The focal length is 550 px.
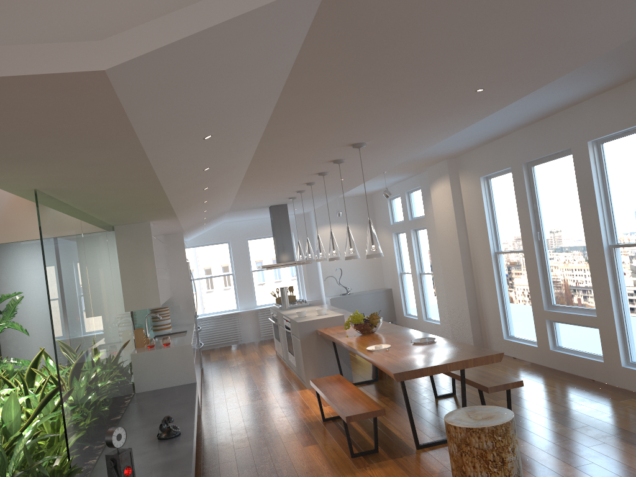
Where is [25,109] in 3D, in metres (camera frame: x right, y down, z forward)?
(-1.00, -0.44, 1.88)

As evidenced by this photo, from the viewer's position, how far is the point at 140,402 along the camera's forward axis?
5693 mm

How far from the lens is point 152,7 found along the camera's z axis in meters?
1.81

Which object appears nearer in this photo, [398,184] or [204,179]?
[204,179]

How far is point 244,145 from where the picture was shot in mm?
3960

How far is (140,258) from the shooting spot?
6256 millimetres

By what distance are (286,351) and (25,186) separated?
5.59m

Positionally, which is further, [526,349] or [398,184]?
[398,184]

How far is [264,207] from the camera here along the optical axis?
9.26 m

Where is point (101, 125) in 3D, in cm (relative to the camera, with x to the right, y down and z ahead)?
(-87, -45, 220)

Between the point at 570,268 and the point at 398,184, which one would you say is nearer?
the point at 570,268

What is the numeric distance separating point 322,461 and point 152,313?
3.89 meters

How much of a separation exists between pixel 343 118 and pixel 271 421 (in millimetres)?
3350

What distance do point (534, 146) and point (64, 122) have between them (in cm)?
514

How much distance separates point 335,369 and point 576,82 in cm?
422

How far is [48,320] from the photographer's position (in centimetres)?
664

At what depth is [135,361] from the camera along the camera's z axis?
6.18m

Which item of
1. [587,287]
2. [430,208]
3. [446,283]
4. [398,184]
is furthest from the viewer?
[398,184]

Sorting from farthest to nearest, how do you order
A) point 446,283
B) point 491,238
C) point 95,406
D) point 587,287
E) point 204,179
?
point 446,283 > point 491,238 > point 587,287 > point 204,179 > point 95,406

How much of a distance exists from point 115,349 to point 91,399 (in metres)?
1.28

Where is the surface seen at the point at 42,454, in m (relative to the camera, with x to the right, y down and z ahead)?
(-1.75, 1.37, 3.50)

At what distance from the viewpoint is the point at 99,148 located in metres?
2.57

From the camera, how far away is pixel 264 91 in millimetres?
2775
